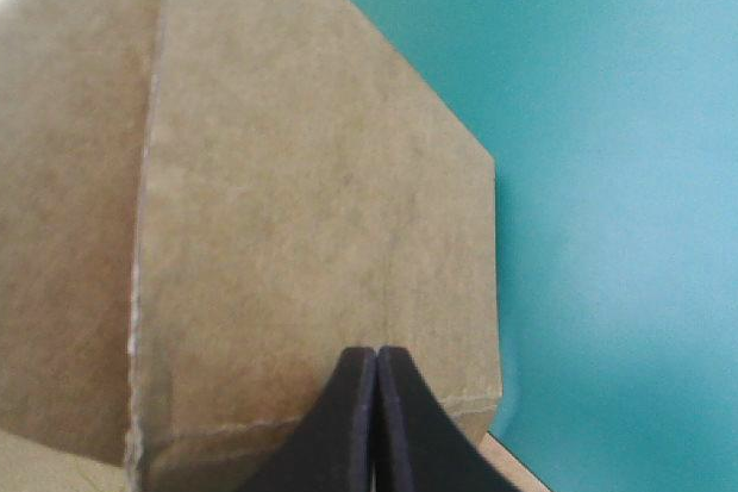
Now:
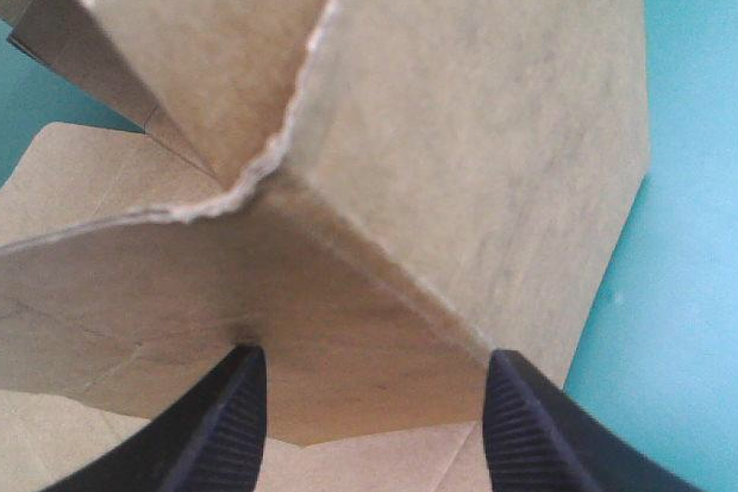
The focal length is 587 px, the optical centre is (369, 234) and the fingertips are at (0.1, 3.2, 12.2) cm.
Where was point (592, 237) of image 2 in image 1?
[467, 255]
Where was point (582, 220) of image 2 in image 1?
[450, 252]
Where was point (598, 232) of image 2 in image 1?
[471, 248]
